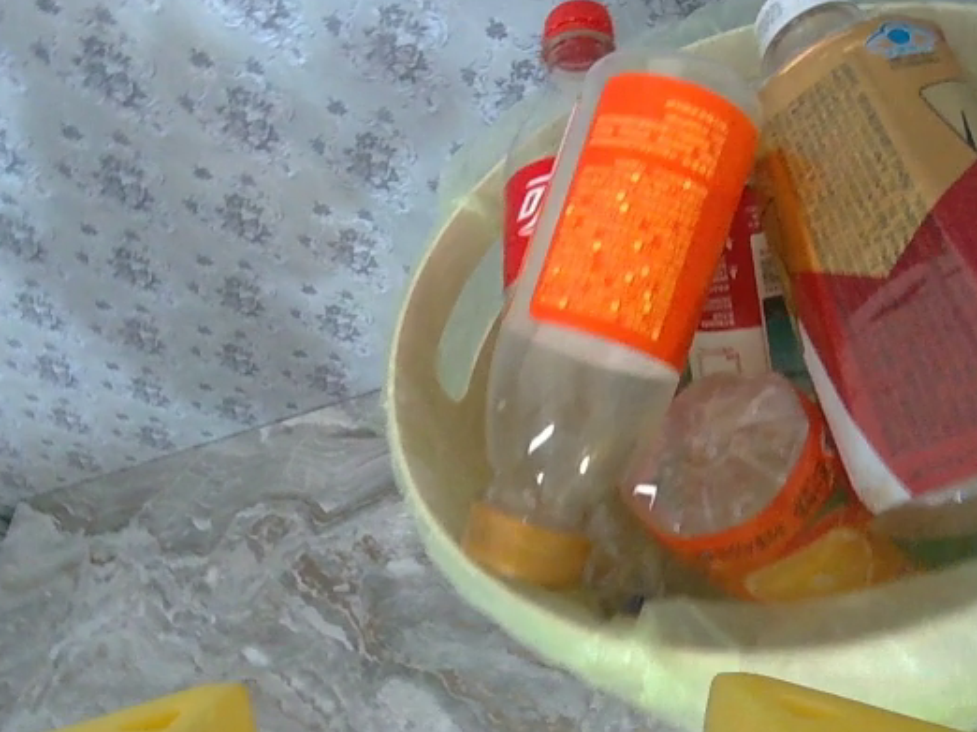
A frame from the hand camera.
### Were the photo reflected across its horizontal midline, where would the bottle at pixel (654, 165) end up, right or left?
right

### Which would be less likely to stick out past the edges of a small coaster if placed on it, the cap at pixel (517, 549) or the bottle at pixel (654, 165)?
the cap

### If a camera held a short fixed distance away must tile images to capture a whole object, which of the cap at pixel (517, 549) or the bottle at pixel (654, 165) would need more tiles?
the bottle

